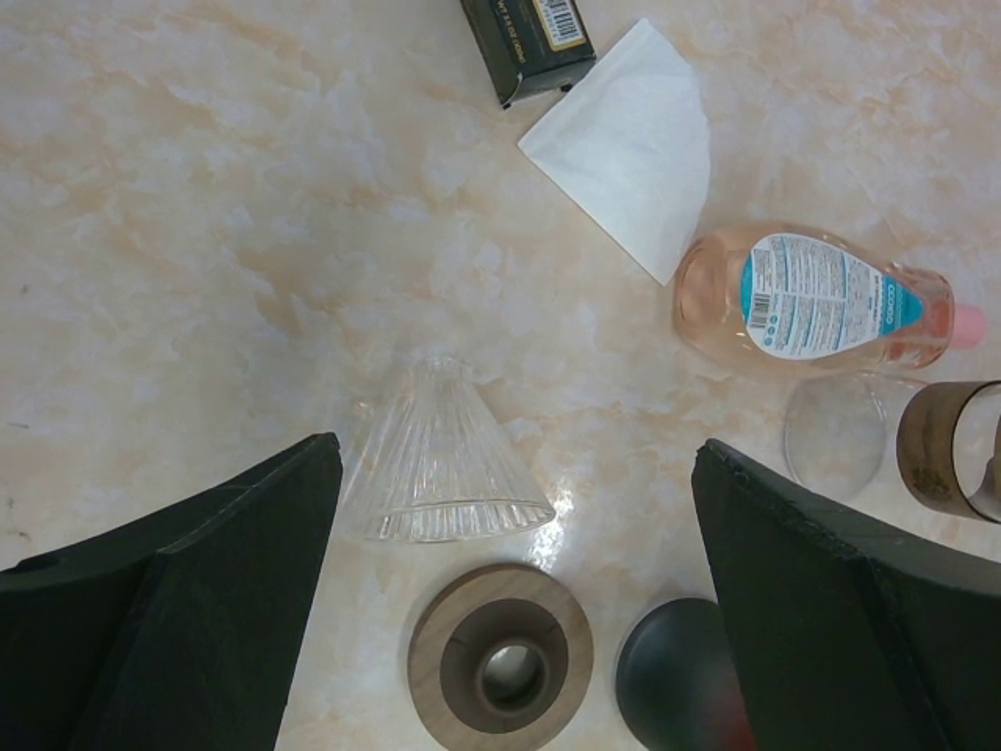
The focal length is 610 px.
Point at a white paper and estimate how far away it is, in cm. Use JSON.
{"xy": [623, 144], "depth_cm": 35.2}
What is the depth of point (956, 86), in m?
0.437
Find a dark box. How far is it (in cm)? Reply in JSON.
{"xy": [534, 43], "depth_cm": 30.1}
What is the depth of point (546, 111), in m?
0.344
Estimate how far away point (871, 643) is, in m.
0.073
